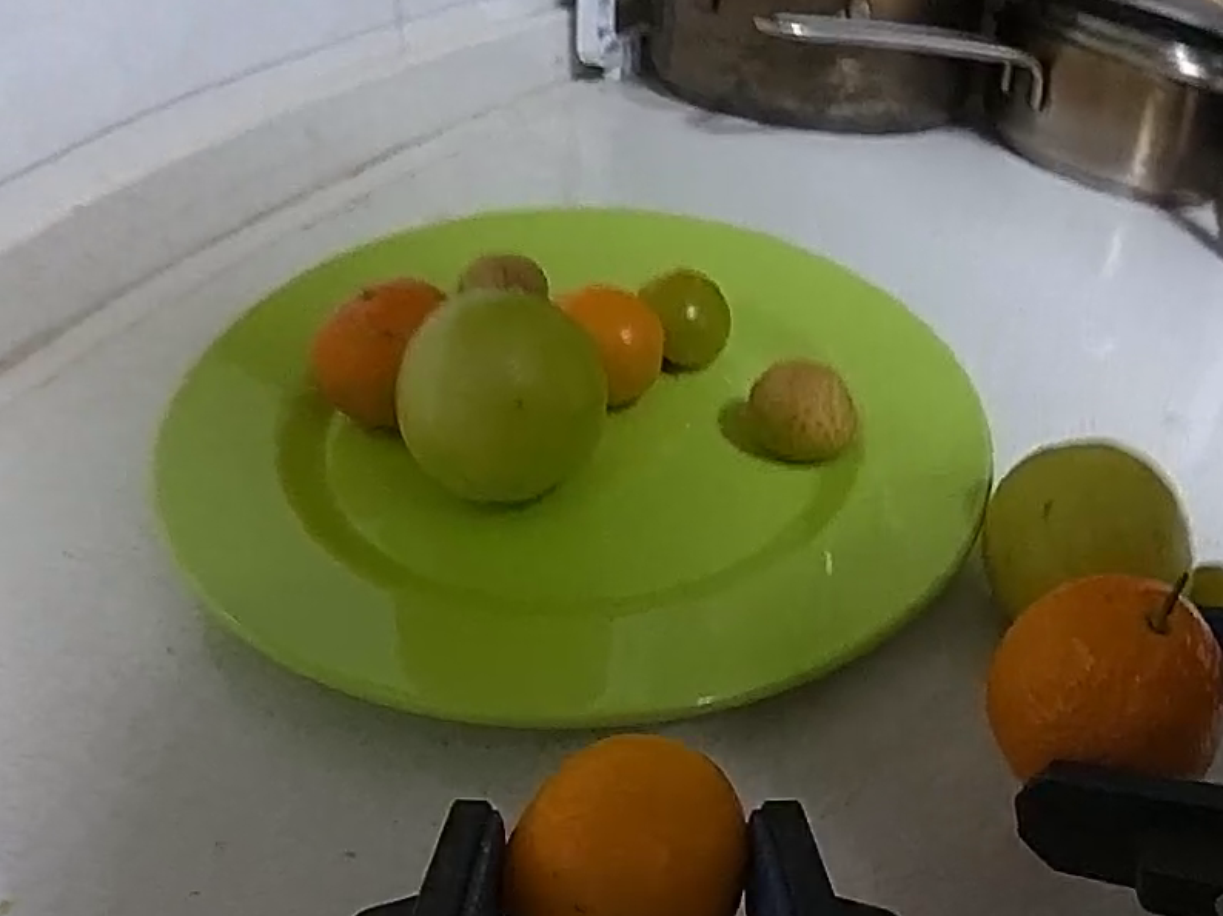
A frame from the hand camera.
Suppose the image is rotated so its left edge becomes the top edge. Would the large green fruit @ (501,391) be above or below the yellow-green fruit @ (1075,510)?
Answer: Above.
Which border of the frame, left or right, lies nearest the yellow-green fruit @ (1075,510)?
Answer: Right.
